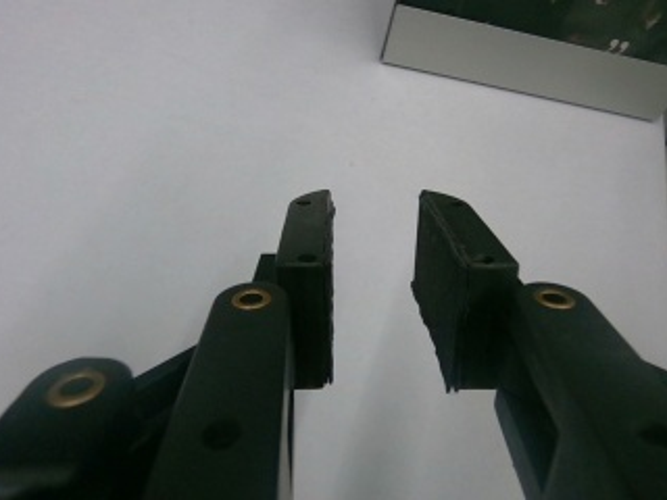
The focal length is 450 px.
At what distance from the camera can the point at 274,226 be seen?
0.179 metres

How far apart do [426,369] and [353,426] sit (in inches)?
1.30

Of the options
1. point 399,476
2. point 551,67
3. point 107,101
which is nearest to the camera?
point 399,476

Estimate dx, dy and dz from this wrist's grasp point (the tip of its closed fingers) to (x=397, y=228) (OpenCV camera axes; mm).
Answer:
(19, -4, 80)

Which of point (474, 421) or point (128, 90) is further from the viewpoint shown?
point (128, 90)

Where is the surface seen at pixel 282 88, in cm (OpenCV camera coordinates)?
(-2.4, -7.7, 21.7)

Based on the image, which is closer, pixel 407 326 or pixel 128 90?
pixel 407 326

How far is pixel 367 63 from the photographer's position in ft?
0.771

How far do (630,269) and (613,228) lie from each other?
22 mm

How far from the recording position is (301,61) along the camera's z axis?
22.8cm

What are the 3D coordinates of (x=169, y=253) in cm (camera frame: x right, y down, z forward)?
(-6.0, 0.1, 16.8)

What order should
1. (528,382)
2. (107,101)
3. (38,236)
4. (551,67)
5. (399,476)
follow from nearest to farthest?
(528,382) → (399,476) → (38,236) → (107,101) → (551,67)

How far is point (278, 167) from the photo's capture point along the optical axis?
194mm

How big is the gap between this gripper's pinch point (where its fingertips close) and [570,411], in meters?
0.061

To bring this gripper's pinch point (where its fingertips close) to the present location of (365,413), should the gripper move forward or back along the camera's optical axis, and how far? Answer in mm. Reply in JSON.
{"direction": "forward", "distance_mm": 42}

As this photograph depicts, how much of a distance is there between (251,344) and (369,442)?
9.6 centimetres

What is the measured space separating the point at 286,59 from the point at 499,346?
19.0 centimetres

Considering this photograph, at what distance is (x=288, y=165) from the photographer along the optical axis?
0.639 feet

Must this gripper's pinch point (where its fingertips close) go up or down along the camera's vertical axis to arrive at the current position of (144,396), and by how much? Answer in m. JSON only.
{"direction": "down", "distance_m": 0.026}

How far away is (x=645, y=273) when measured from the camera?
195 millimetres

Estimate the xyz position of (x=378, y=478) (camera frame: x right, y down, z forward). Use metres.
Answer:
(0.014, 0.072, 0.141)

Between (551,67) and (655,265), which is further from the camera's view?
(551,67)

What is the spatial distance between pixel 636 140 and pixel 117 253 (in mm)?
259

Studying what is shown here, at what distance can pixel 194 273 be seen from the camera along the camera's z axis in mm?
165

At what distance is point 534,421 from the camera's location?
73 mm

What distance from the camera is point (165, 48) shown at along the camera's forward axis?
21.8cm

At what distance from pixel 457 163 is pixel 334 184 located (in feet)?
0.200
